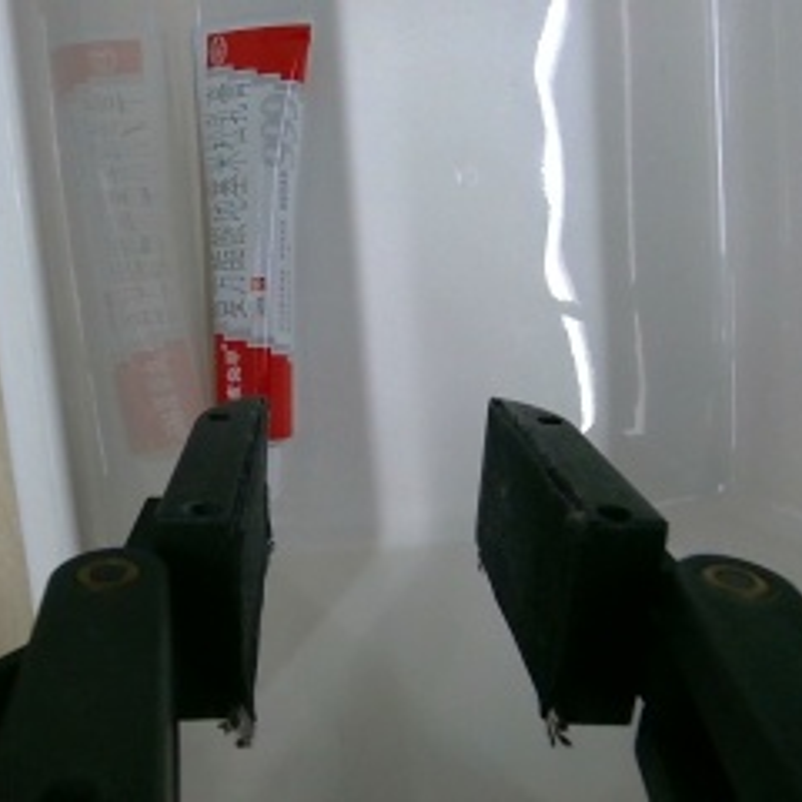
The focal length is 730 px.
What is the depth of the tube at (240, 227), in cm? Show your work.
True size ~ 2.4 cm
Edge pixels: (205, 226), (292, 230)
Apparent size = sqrt((292 - 205)**2 + (230 - 226)**2) = 87 px
Depth = focal length * true size / apparent size = 730 * 2.4 / 87 = 20.1 cm
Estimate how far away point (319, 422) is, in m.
0.223
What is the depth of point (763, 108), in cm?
21.4
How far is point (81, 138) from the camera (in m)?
0.215
